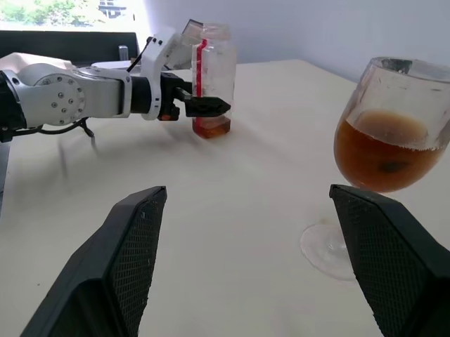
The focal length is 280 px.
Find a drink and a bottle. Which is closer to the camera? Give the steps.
Drink: pixel (382, 154), depth ≈ 17.8 cm
Bottle: pixel (214, 60), depth ≈ 37.5 cm
Comparison: 17.8 < 37.5
Answer: drink
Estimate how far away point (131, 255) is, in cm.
6.9
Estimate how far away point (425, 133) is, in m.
0.169
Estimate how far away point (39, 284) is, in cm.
23.4
